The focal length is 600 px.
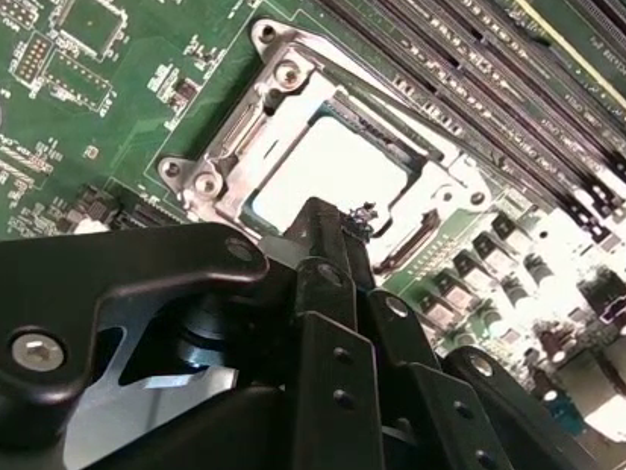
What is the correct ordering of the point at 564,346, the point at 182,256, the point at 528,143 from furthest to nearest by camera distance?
the point at 564,346 > the point at 528,143 > the point at 182,256

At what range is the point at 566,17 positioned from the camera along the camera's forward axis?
19.1 cm

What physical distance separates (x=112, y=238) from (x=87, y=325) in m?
0.022

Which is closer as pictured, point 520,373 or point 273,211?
point 273,211

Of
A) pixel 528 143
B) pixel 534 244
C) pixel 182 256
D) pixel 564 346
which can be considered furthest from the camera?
pixel 564 346

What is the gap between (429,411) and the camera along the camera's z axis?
3.48 inches

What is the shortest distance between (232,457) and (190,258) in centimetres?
3.8

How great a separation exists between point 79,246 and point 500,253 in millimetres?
171

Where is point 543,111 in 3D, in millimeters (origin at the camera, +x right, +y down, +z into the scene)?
(75, -40, 203)

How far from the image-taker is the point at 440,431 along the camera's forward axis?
84 millimetres

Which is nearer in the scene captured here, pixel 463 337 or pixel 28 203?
pixel 28 203

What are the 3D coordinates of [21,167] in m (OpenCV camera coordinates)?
(-0.102, -0.024, 0.205)

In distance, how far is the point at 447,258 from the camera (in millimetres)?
233

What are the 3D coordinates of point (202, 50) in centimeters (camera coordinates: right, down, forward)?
(-3.5, -5.8, 19.1)

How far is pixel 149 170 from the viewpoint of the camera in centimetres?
20.8

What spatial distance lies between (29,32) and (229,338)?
13.3cm

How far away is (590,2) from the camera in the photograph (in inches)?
7.19

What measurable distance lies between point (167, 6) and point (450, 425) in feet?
0.497

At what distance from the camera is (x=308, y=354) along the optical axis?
3.51 inches

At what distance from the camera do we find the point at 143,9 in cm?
18.4

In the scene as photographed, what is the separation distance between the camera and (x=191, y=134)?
0.203 meters

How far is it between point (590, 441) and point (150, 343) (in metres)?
0.227
